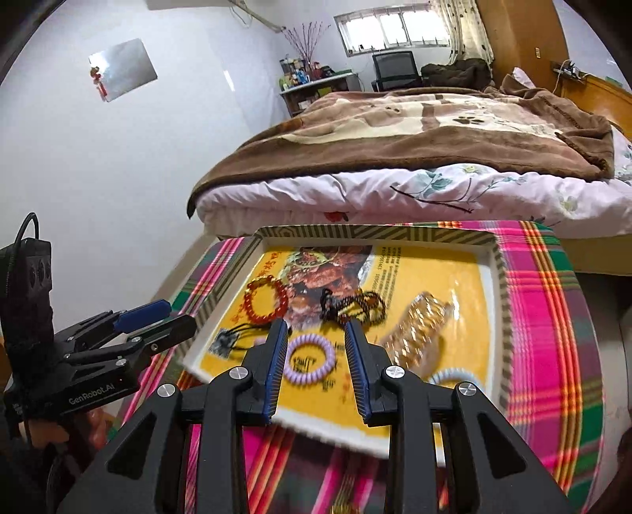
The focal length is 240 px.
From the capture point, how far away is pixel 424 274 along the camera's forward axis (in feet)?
0.815

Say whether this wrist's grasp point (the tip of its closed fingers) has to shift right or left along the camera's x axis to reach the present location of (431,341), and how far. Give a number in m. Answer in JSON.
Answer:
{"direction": "right", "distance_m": 0.082}

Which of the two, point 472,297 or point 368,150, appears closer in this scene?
point 472,297

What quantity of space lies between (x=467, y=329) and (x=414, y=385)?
6.39 inches

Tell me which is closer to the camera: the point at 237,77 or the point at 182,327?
the point at 182,327

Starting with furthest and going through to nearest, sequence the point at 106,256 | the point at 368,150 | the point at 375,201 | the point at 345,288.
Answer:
the point at 106,256 → the point at 368,150 → the point at 375,201 → the point at 345,288

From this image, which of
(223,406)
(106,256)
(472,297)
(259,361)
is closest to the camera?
(223,406)

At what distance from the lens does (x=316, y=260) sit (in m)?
0.318

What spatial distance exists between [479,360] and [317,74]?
2.787 meters

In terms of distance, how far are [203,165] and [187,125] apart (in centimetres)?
30.8

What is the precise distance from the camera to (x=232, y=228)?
0.765 meters

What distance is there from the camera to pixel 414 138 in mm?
630

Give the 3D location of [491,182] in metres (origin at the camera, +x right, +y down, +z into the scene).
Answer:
(0.382, -0.179, 0.401)

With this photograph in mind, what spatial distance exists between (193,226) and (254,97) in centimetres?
130.5

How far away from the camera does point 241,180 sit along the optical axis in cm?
70.3

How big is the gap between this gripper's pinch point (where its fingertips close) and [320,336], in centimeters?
10.3

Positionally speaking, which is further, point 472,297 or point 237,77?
point 237,77

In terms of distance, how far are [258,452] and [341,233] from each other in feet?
0.881

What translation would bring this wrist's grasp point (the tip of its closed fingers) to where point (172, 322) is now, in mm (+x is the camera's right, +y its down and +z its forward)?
(-100, 4, 17)

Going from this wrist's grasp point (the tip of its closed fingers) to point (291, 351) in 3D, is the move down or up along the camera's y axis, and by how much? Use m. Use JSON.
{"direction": "down", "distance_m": 0.048}

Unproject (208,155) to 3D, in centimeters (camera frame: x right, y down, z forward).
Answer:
(-72.9, -75.9, 144.1)

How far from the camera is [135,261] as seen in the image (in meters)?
1.058

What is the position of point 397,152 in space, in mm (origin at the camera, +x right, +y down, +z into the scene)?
(232, -312, 595)

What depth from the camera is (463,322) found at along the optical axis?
7.67 inches

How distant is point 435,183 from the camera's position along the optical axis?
46.6 centimetres

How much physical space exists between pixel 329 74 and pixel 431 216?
240.5cm

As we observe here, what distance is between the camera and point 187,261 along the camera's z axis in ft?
4.533
